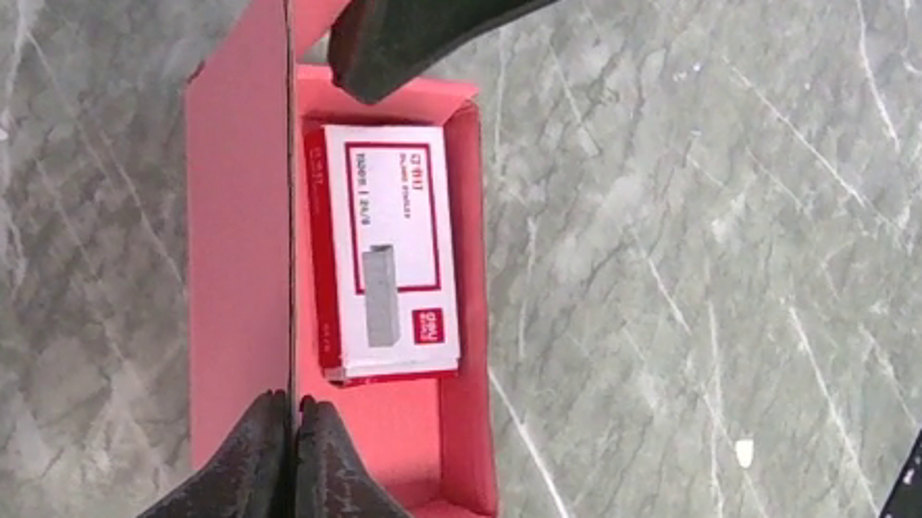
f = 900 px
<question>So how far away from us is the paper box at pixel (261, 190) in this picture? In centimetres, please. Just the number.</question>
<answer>16.3</answer>
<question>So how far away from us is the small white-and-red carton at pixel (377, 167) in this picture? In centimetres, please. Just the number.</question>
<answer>25.3</answer>
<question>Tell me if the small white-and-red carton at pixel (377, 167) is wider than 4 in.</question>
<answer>no</answer>
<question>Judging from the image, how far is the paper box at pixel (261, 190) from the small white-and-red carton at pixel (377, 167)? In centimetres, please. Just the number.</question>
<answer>9.5</answer>
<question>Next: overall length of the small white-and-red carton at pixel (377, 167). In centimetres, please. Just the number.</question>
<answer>7.1</answer>
